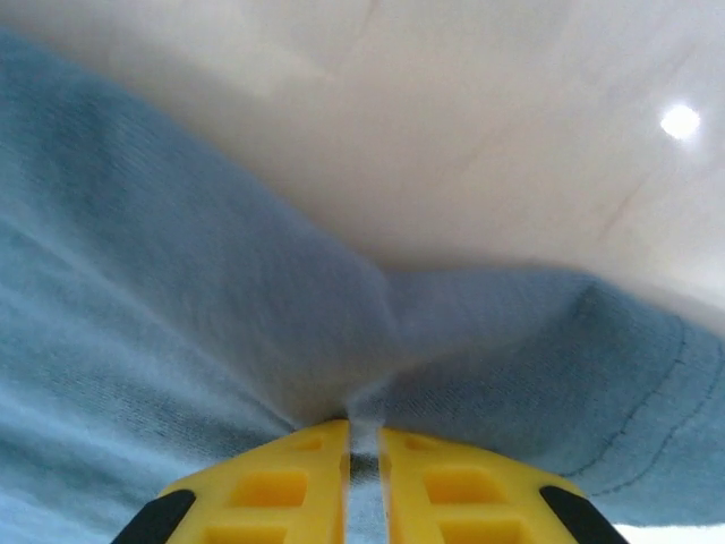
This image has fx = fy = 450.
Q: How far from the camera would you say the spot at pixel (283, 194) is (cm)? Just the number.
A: 6.7
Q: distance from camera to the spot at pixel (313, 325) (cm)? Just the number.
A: 7.5
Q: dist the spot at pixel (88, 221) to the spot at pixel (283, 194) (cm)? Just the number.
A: 3.3
